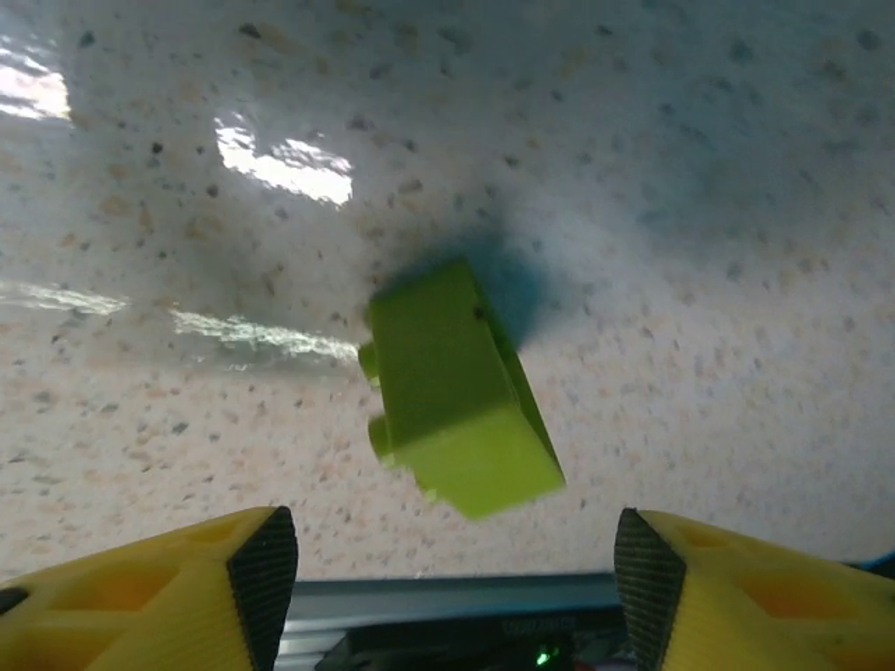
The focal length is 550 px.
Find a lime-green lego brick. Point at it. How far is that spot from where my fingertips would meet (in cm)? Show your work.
Where the fingertips would meet: at (454, 534), depth ≈ 9.3 cm
Lime-green lego brick: at (455, 406), depth ≈ 7.7 cm
Forward = object depth - fingertip depth = 7.7 - 9.3 = -1.6 cm
Right of the fingertips ≈ 0.0 cm
Down from the fingertips ≈ -2.4 cm
Total distance = √(forward² + right² + down²) = √((-1.6)² + 0.0² + (-2.4)²) = 2.9 cm
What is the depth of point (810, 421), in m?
0.176
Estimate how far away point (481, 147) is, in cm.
8.0
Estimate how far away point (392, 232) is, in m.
0.087
